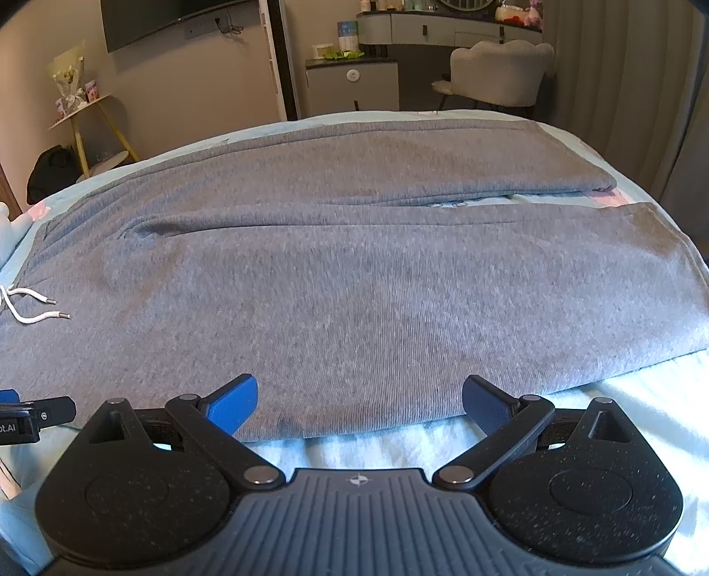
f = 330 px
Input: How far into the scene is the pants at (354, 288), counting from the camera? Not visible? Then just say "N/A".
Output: 9.6 in
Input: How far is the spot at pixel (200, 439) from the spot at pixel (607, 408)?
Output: 4.3 in
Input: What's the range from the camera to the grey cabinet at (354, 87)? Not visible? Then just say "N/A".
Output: 49.9 in
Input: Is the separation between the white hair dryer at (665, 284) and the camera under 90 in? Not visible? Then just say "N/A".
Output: N/A
